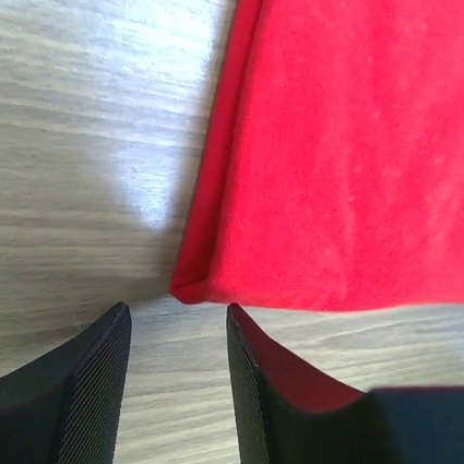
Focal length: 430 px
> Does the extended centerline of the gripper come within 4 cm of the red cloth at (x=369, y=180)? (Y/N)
N
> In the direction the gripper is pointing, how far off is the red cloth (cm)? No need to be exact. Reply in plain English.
Looks like 5 cm.
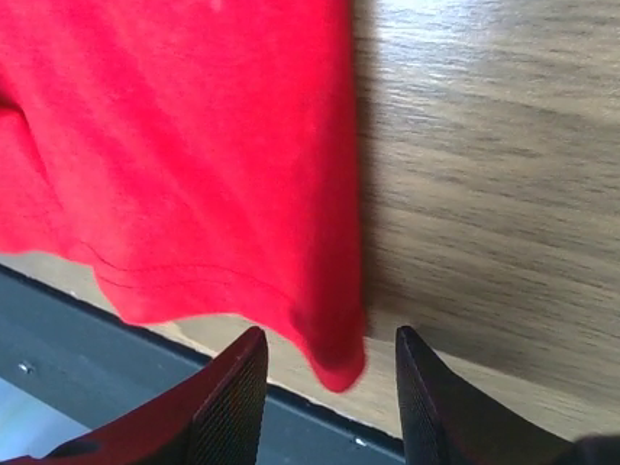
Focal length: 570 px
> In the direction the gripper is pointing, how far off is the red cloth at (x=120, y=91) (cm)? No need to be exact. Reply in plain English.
Looks like 5 cm.
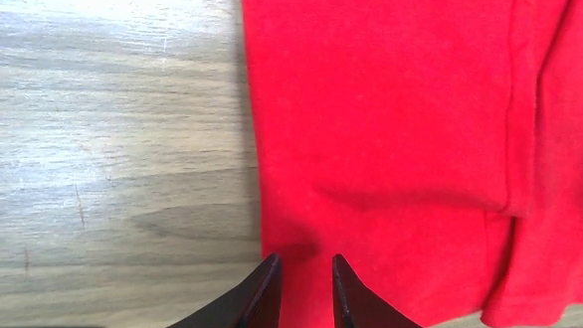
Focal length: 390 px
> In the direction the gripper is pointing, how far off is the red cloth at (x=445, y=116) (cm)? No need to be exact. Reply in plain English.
Looks like 5 cm.
